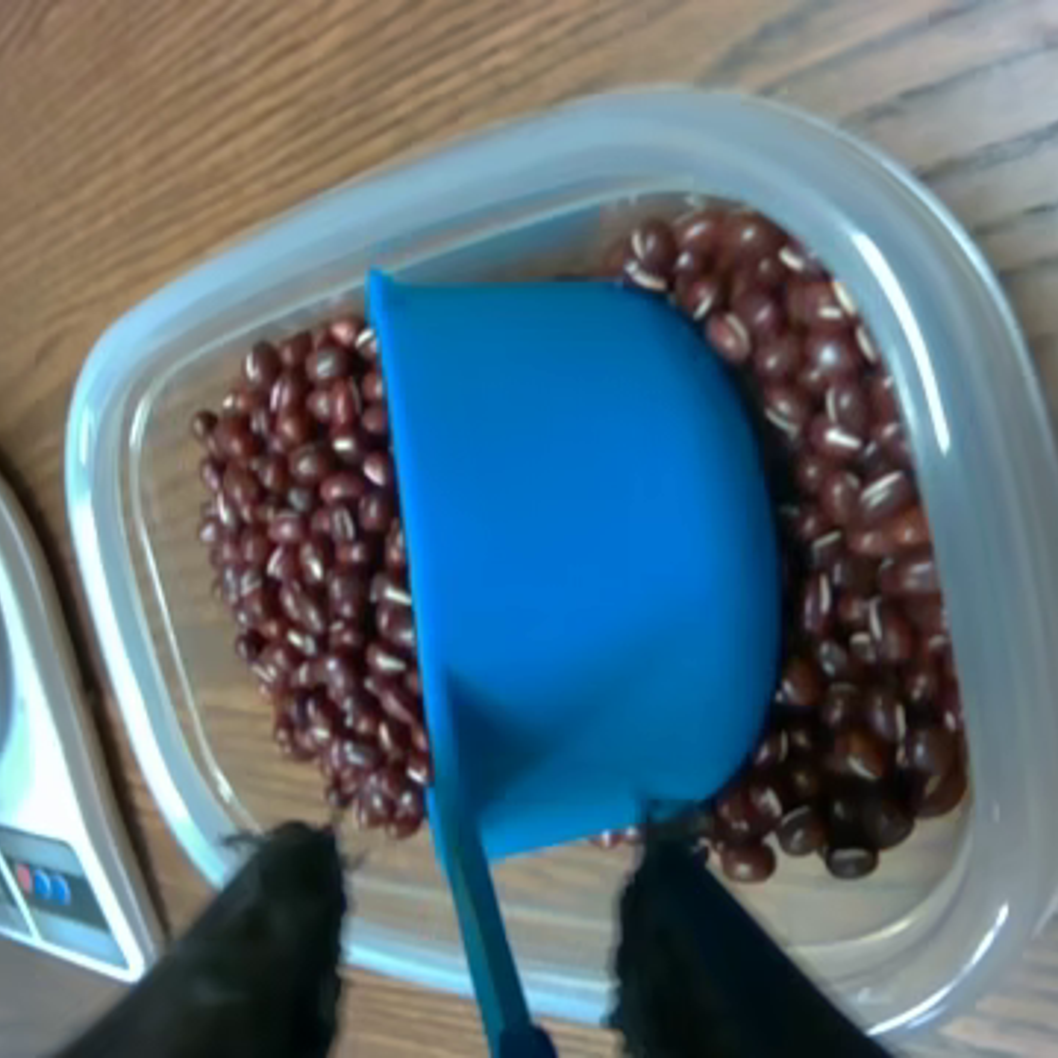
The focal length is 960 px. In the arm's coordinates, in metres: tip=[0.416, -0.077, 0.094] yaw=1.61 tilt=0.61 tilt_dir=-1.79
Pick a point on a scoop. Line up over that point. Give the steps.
Scoop: at (577, 559)
Spot straight below the gripper: (608, 772)
Offset right in the image ~ -0.005 m
Offset up in the image ~ 0.026 m
Image right, in the arm's axes = (cos(yaw), sin(yaw)) = (cos(1.61), sin(1.61)) = (-0.039, 0.999)
Image up, in the arm's axes = (-sin(yaw), cos(yaw)) = (-0.999, -0.039)
Move = offset right * image right + offset up * image up = -0.005 * (-0.039, 0.999) + 0.026 * (-0.999, -0.039) = (-0.026, -0.006) m
Goal = tip + move = (0.416, -0.077) + (-0.026, -0.006) = (0.390, -0.083) m
Length of the move = sqrt((-0.026)**2 + (-0.006)**2) = 0.027 m
Lined up already (within 0.02 m)? 0.027 >= 0.02, so no
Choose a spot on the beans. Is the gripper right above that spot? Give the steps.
Beans: at (286, 559)
Spot straight below the gripper: (608, 772)
Offset right in the image ~ -0.081 m
Offset up in the image ~ 0.005 m
Image right, in the arm's axes = (cos(yaw), sin(yaw)) = (cos(1.61), sin(1.61)) = (-0.039, 0.999)
Image up, in the arm's axes = (-sin(yaw), cos(yaw)) = (-0.999, -0.039)
Move = offset right * image right + offset up * image up = -0.081 * (-0.039, 0.999) + 0.005 * (-0.999, -0.039) = (-0.002, -0.081) m
Goal = tip + move = (0.416, -0.077) + (-0.002, -0.081) = (0.414, -0.158) m
Length of the move = sqrt((-0.002)**2 + (-0.081)**2) = 0.081 m
Lined up (within 0.02 m)? 0.081 >= 0.02, so no
